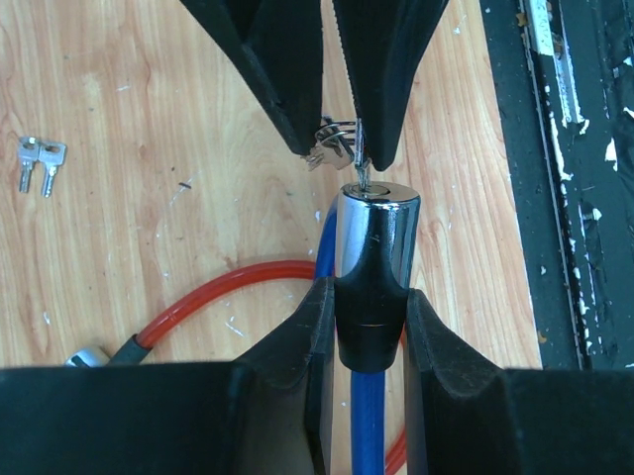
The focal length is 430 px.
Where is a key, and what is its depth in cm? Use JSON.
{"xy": [52, 152], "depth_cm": 31.6}
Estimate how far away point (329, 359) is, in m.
0.084
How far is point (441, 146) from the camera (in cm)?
29.9
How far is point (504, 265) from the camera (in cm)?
29.3
